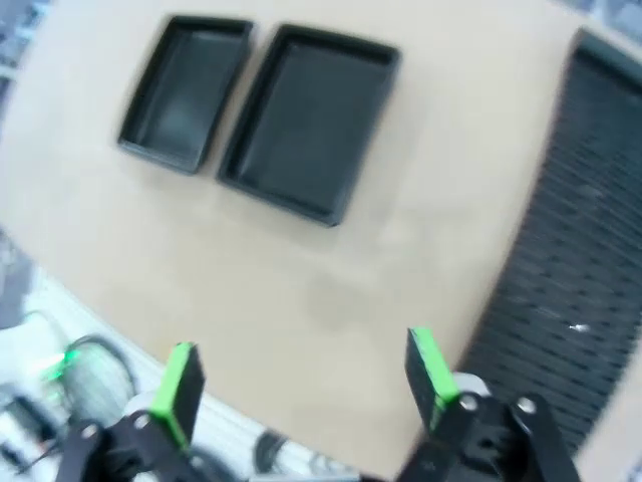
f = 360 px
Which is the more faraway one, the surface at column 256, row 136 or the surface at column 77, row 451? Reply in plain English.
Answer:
Looks like the surface at column 256, row 136.
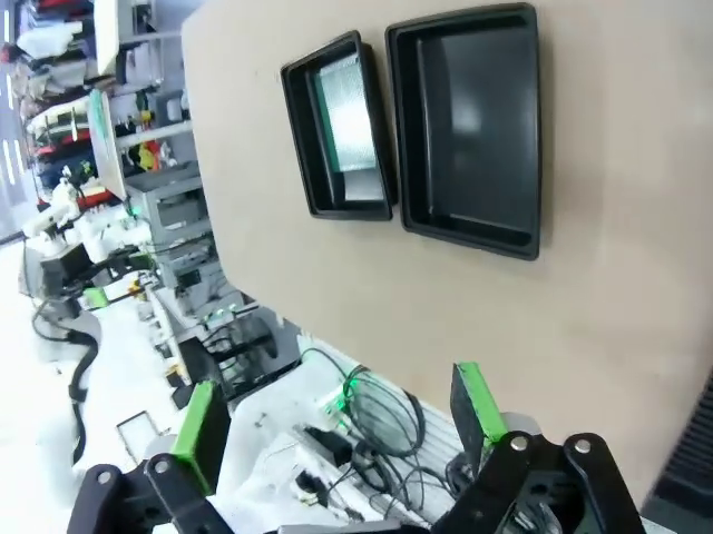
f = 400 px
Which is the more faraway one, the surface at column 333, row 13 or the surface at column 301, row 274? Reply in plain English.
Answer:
Looks like the surface at column 301, row 274.
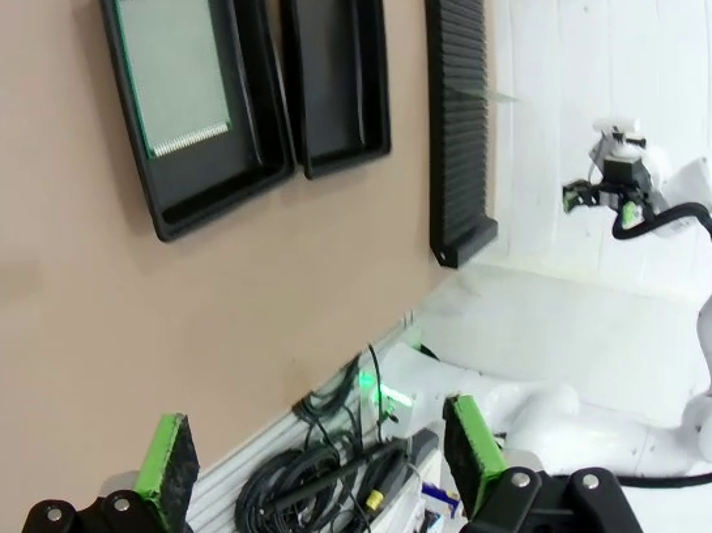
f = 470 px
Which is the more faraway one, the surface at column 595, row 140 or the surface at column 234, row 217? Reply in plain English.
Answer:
Looks like the surface at column 595, row 140.
